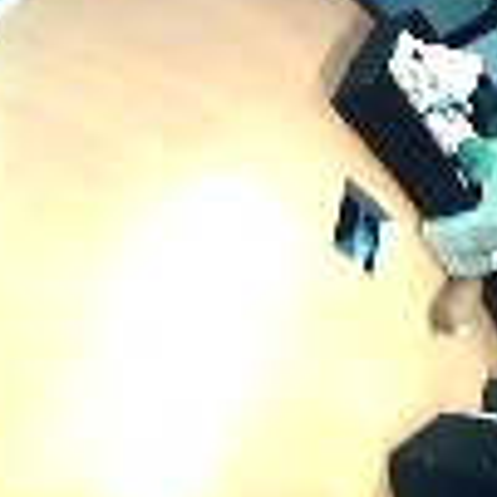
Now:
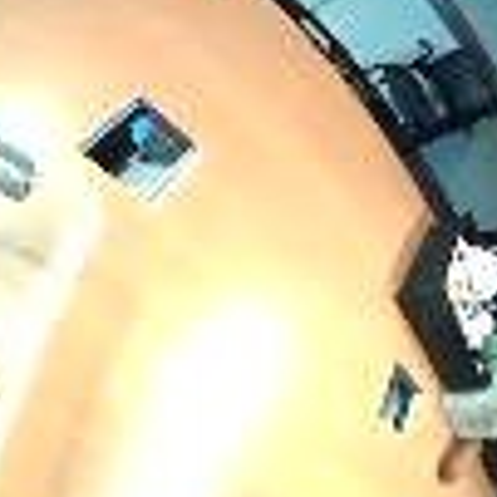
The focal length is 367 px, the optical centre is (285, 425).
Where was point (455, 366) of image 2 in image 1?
[429, 181]
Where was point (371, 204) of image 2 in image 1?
[272, 3]
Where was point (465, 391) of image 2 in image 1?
[448, 213]
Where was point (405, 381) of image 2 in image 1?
[368, 206]
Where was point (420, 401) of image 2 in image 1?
[392, 231]
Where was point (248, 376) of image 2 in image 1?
[109, 208]
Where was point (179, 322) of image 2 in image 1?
out of view
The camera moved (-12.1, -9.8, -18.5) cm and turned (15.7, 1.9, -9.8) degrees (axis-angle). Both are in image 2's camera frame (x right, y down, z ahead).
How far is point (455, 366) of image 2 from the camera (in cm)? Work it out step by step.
Match in image 1: (429, 181)
Lens distortion: too large to triangulate
Depth ≈ 96.7 cm
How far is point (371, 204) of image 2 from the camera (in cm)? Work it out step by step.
Match in image 1: (272, 3)
Lens distortion: too large to triangulate
Depth ≈ 82.5 cm
